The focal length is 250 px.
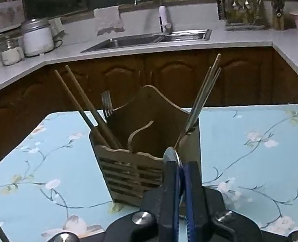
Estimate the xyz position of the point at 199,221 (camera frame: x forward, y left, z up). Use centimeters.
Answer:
(7.9, -1.6, -3.4)

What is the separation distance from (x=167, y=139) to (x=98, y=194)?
0.175 metres

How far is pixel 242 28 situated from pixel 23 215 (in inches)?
63.67

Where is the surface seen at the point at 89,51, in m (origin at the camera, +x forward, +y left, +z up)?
(1.529, 0.386, 0.432)

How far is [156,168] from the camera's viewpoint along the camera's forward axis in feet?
1.094

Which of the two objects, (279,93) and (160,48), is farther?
(160,48)

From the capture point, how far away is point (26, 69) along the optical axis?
1.452m

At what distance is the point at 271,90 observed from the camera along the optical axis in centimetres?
127.9

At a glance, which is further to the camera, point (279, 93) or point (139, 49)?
point (139, 49)

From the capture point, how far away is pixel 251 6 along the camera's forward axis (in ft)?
4.616

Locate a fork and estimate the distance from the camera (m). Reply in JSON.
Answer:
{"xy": [106, 101], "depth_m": 0.398}

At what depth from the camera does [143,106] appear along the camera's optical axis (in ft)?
1.239

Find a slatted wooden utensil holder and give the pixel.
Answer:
[148,149]

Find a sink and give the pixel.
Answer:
(148, 41)

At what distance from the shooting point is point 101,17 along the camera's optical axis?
1887mm

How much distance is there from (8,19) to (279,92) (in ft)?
7.549

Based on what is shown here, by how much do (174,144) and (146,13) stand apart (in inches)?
66.27

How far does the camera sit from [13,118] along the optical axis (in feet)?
4.391

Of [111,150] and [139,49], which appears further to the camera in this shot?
[139,49]

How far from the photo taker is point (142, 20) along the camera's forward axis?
6.033ft
